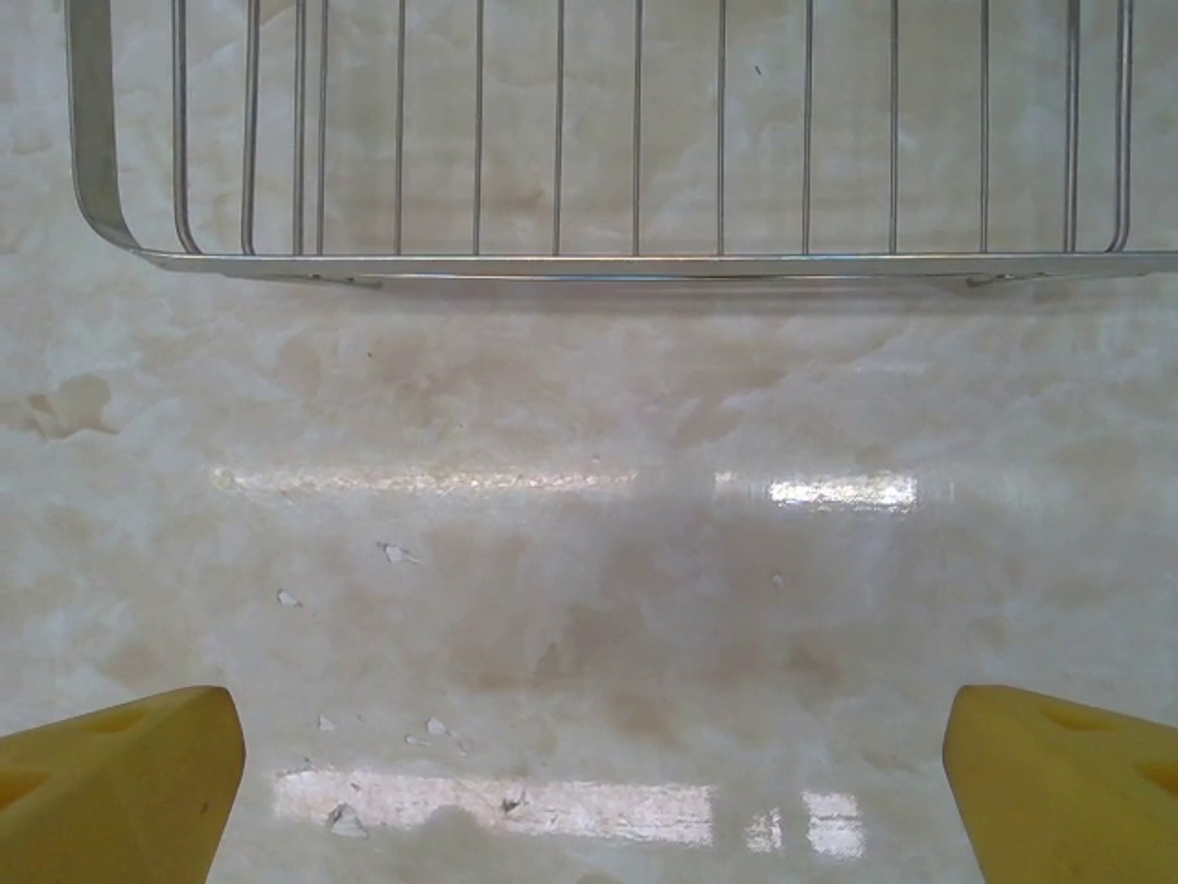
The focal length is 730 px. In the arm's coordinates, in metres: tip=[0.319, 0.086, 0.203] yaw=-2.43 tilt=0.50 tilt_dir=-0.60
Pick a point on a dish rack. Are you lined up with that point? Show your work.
Dish rack: at (398, 139)
Where the gripper would land: (658, 554)
Gap right in the image ≈ -0.105 m
Gap up in the image ≈ 0.170 m
Image right, in the arm's axes = (cos(yaw), sin(yaw)) = (cos(-2.43), sin(-2.43)) = (-0.757, -0.653)
Image up, in the arm's axes = (-sin(yaw), cos(yaw)) = (0.653, -0.757)
Move = gap right * image right + gap up * image up = -0.105 * (-0.757, -0.653) + 0.170 * (0.653, -0.757) = (0.190, -0.060) m
New position = tip + move = (0.319, 0.086) + (0.190, -0.060) = (0.509, 0.026) m
Distance to move = sqrt(0.190^2 + (-0.060)^2) = 0.199 m
Lined up (within 0.02 m)? 0.199 >= 0.02, so no
